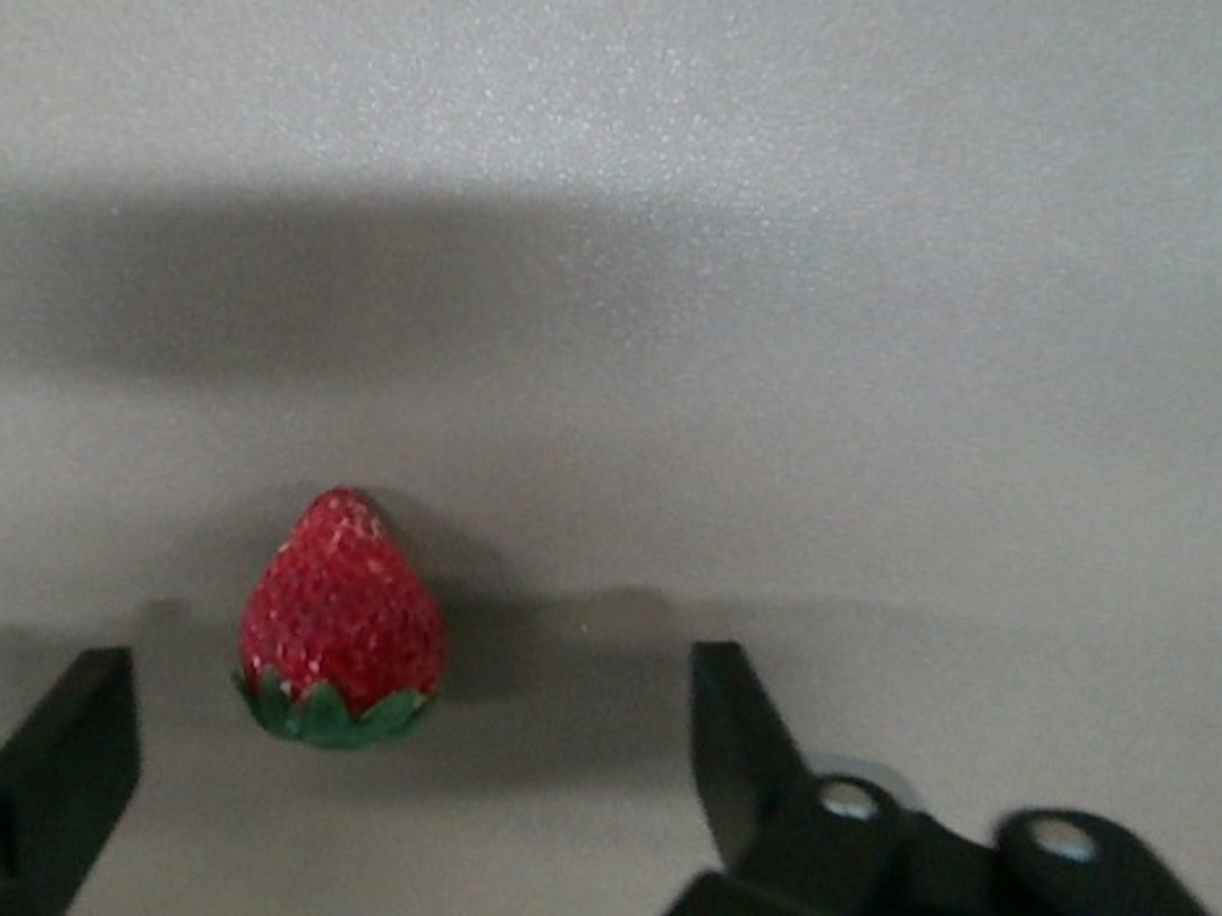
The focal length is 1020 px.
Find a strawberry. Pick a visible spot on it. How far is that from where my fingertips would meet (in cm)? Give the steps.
Where the fingertips would meet: pixel (416, 681), depth ≈ 16.4 cm
Strawberry: pixel (346, 634), depth ≈ 14.8 cm
Ahead = object depth - fingertip depth = 14.8 - 16.4 = -1.6 cm
Right of the fingertips ≈ -0.9 cm
Down from the fingertips ≈ -1.3 cm
Straight-line distance = √(ahead² + right² + down²) = √((-1.6)² + (-0.9)² + (-1.3)²) = 2.2 cm
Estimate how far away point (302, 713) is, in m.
0.147
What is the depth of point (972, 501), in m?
0.166
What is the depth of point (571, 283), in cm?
16.1
